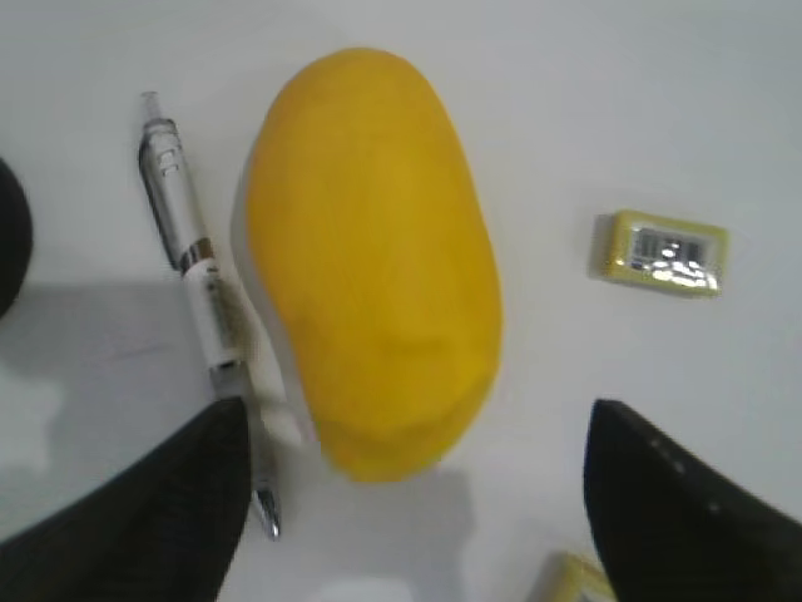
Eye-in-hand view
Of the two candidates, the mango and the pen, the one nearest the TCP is the mango.
